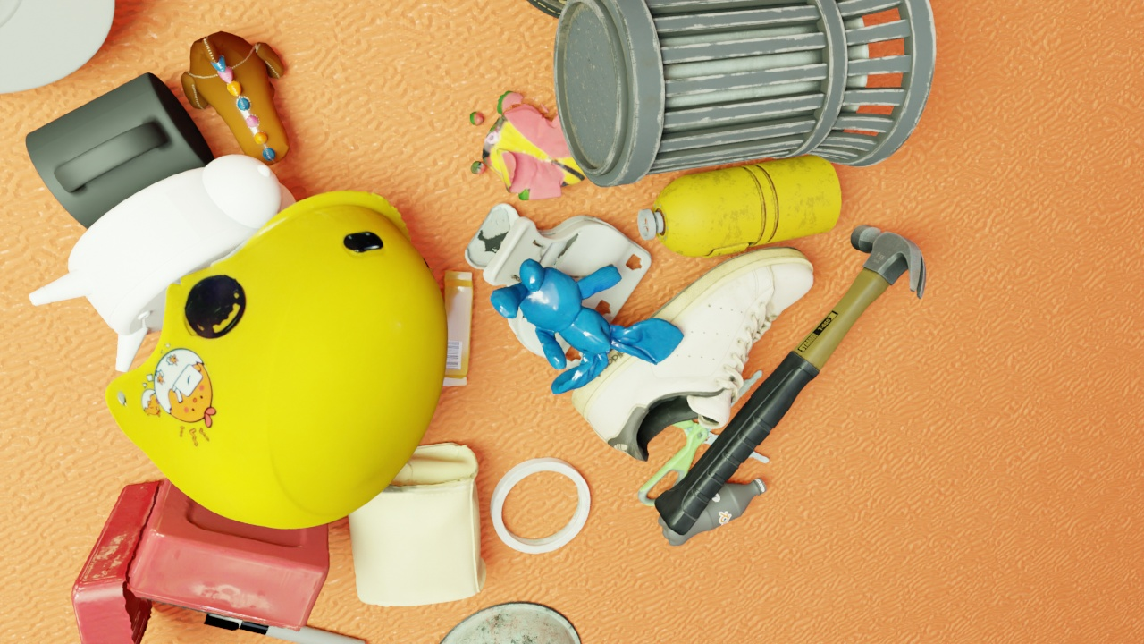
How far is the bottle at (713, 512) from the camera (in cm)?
79.8
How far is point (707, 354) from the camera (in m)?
0.656
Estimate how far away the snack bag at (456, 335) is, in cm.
68.4
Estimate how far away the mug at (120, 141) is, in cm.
53.9
